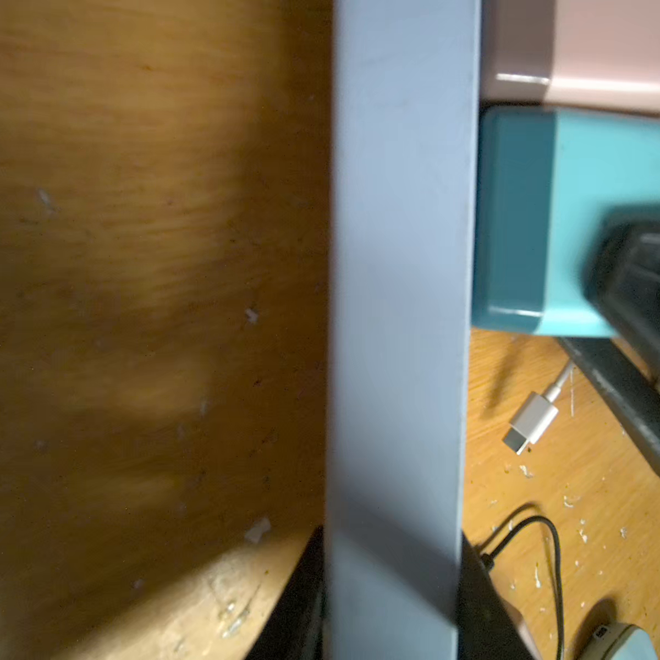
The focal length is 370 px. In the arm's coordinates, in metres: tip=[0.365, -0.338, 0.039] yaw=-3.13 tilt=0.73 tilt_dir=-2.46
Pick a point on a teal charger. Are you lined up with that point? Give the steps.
Teal charger: pixel (574, 170)
Spot straight below the gripper: (332, 501)
Offset right in the picture ≈ 0.015 m
Offset up in the picture ≈ 0.079 m
Picture right, in the arm's axes = (cos(yaw), sin(yaw)) = (cos(-3.13), sin(-3.13)) = (-1.000, -0.012)
Picture up, in the arm's axes = (-sin(yaw), cos(yaw)) = (0.012, -1.000)
Move = offset right * picture right + offset up * picture up = 0.015 * (-1.000, -0.012) + 0.079 * (0.012, -1.000) = (-0.014, -0.079) m
New position = tip + move = (0.365, -0.338) + (-0.014, -0.079) = (0.351, -0.417) m
Distance to move = sqrt((-0.014)^2 + (-0.079)^2) = 0.080 m
Lined up (within 0.02 m)? 0.080 >= 0.02, so no
